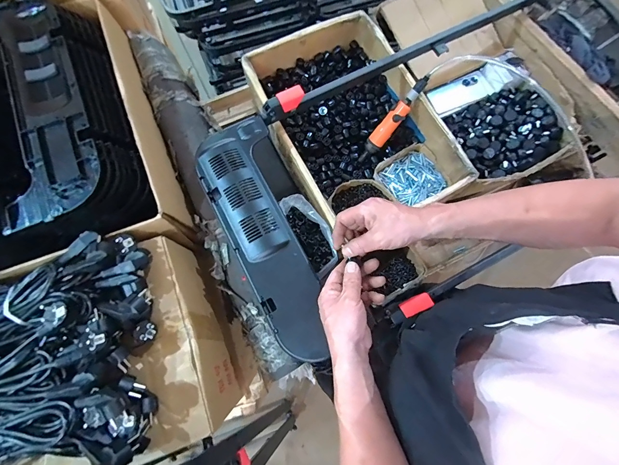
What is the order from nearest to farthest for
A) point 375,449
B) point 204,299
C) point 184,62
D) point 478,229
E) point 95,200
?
point 375,449
point 478,229
point 95,200
point 204,299
point 184,62

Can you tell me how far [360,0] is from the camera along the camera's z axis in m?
1.655

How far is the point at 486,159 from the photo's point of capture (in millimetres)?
771

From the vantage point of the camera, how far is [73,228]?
56.6 cm

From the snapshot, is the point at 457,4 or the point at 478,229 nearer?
the point at 478,229

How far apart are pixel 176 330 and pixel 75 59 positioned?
54.0 cm

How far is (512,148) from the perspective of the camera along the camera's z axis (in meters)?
0.757

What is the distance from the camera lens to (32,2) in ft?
1.964

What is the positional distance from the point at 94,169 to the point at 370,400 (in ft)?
1.843

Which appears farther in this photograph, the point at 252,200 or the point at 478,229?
the point at 252,200

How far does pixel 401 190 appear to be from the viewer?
2.564 ft

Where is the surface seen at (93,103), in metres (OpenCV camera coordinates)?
(-0.396, -0.237, 0.565)

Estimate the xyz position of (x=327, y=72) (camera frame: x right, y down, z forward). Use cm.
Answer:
(4.8, -42.3, 81.6)

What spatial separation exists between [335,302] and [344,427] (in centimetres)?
16.0

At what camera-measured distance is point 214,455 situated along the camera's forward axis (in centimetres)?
46.7

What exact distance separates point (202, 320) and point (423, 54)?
0.773 meters

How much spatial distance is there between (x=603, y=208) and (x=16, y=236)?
0.850m

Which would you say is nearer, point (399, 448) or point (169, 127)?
point (399, 448)

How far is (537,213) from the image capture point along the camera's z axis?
40.2 centimetres

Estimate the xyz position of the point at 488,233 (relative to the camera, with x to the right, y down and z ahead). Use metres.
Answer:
(0.254, 0.001, 0.437)

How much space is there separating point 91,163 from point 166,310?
0.278 meters

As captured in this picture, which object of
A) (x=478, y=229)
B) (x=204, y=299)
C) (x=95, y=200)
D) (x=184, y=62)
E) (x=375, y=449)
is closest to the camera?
(x=375, y=449)

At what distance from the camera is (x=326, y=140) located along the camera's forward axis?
2.682ft
